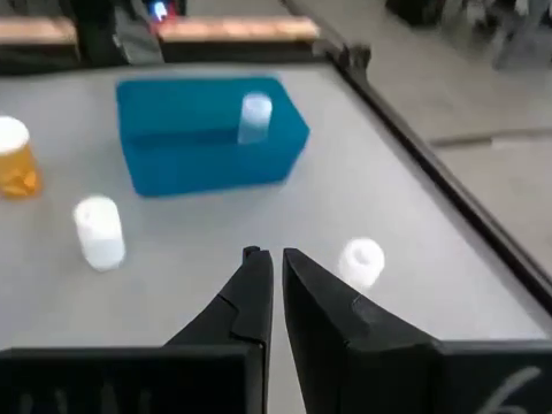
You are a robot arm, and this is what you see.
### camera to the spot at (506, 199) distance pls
Somewhere near 205.2 cm.

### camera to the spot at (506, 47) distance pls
Somewhere near 332.8 cm.

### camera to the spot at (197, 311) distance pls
Somewhere near 30.9 cm.

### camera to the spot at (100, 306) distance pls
Somewhere near 29.5 cm.

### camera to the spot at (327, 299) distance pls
Somewhere near 7.5 cm.

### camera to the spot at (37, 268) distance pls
Somewhere near 30.7 cm.

